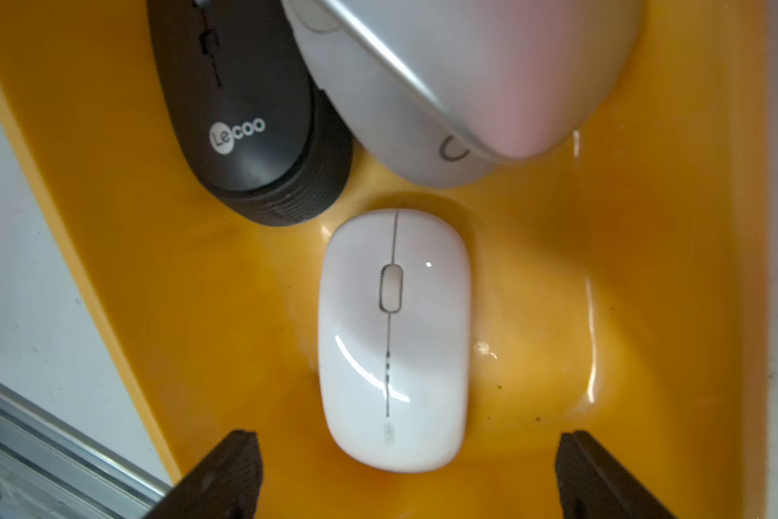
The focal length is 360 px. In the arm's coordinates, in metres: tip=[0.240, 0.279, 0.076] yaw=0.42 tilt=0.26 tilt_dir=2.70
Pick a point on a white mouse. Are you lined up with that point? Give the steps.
White mouse: pixel (394, 310)
Spot straight below the gripper: (438, 356)
Gap right in the image ~ -0.017 m
Gap up in the image ~ 0.016 m
Image right, in the arm's axes = (cos(yaw), sin(yaw)) = (cos(0.42), sin(0.42)) = (0.913, 0.408)
Image up, in the arm's axes = (-sin(yaw), cos(yaw)) = (-0.408, 0.913)
Move = gap right * image right + gap up * image up = -0.017 * (0.913, 0.408) + 0.016 * (-0.408, 0.913) = (-0.022, 0.008) m
New position = tip + move = (0.240, 0.279) + (-0.022, 0.008) = (0.218, 0.287) m
Length of the move = sqrt((-0.022)**2 + 0.008**2) = 0.023 m
Lined up (within 0.02 m)? 0.023 >= 0.02, so no
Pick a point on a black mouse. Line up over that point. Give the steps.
Black mouse: pixel (264, 138)
Spot straight below the gripper: (438, 356)
Gap right in the image ~ -0.060 m
Gap up in the image ~ 0.074 m
Image right, in the arm's axes = (cos(yaw), sin(yaw)) = (cos(0.42), sin(0.42)) = (0.913, 0.408)
Image up, in the arm's axes = (-sin(yaw), cos(yaw)) = (-0.408, 0.913)
Move = gap right * image right + gap up * image up = -0.060 * (0.913, 0.408) + 0.074 * (-0.408, 0.913) = (-0.085, 0.043) m
New position = tip + move = (0.240, 0.279) + (-0.085, 0.043) = (0.155, 0.322) m
Length of the move = sqrt((-0.085)**2 + 0.043**2) = 0.095 m
Lined up before moving (within 0.02 m)? 0.095 >= 0.02, so no
